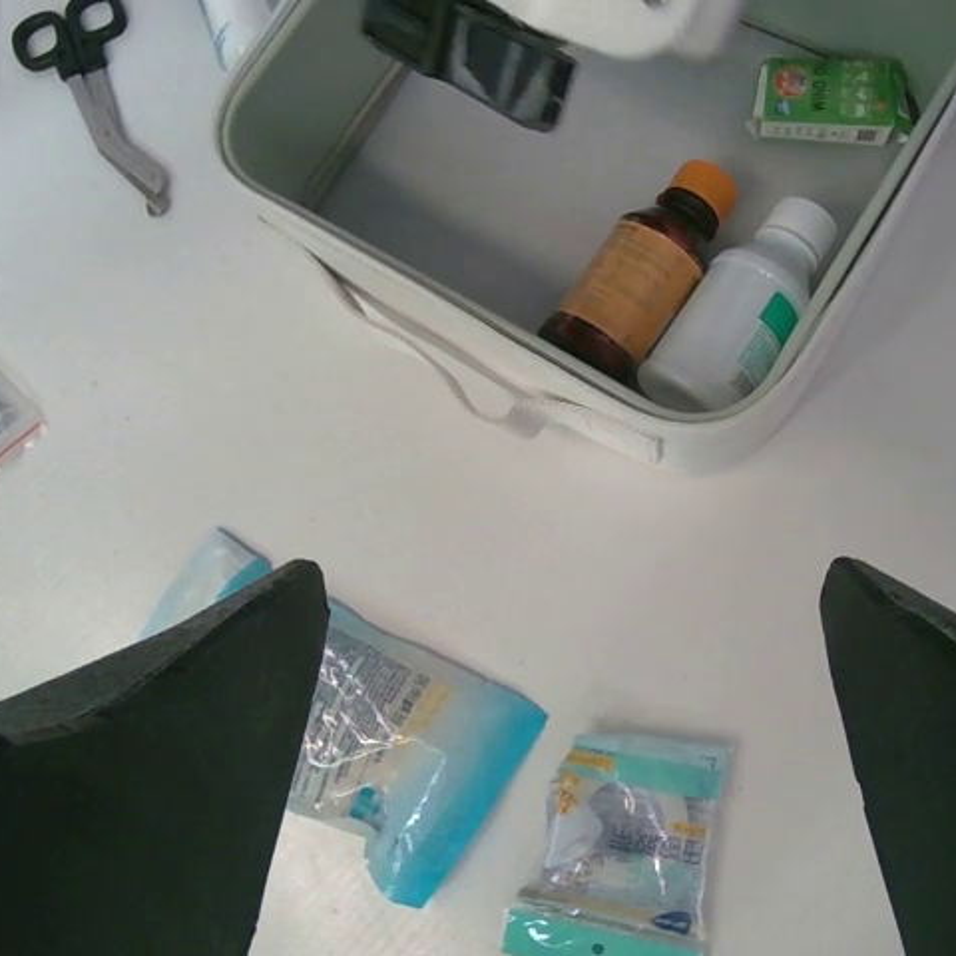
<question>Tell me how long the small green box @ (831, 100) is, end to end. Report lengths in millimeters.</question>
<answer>about 66 millimeters</answer>
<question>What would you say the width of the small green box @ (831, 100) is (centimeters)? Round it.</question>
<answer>about 4 centimeters</answer>
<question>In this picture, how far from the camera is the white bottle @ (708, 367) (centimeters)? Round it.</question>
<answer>about 33 centimeters</answer>
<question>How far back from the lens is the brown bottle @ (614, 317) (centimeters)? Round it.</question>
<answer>about 34 centimeters</answer>
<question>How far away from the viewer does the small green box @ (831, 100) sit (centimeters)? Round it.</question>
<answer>about 37 centimeters</answer>
